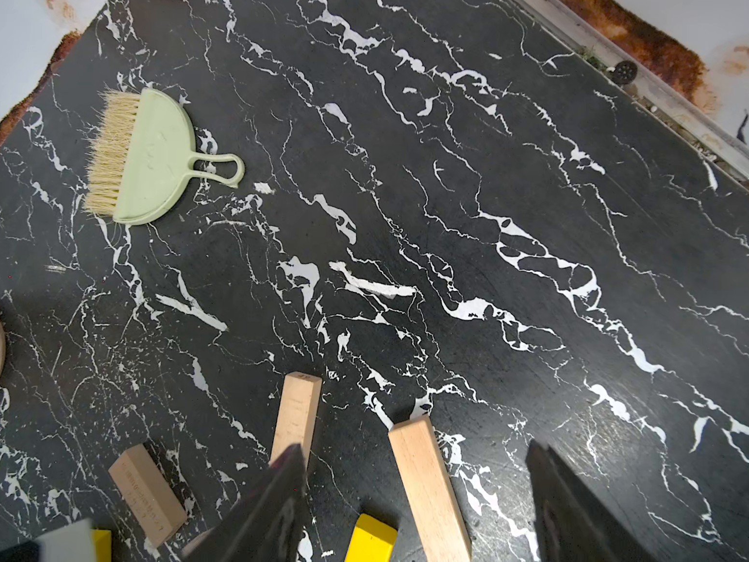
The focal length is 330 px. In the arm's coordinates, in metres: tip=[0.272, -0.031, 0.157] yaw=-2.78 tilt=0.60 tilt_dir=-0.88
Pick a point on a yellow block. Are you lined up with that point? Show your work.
Yellow block: at (373, 536)
Where the gripper would land if lowered straight down: (465, 370)
Offset right in the picture ≈ -0.063 m
Offset up in the picture ≈ -0.107 m
Picture right, in the arm's axes = (cos(yaw), sin(yaw)) = (cos(-2.78), sin(-2.78)) = (-0.935, -0.354)
Picture up, in the arm's axes = (-sin(yaw), cos(yaw)) = (0.354, -0.935)
Move = offset right × picture right + offset up × picture up = -0.063 × (-0.935, -0.354) + (-0.107) × (0.354, -0.935) = (0.021, 0.122) m
Goal = tip + move = (0.272, -0.031) + (0.021, 0.122) = (0.293, 0.091) m
Length of the move = √(0.021² + 0.122²) = 0.124 m
Lined up (within 0.02 m)? 0.124 ≥ 0.02, so no
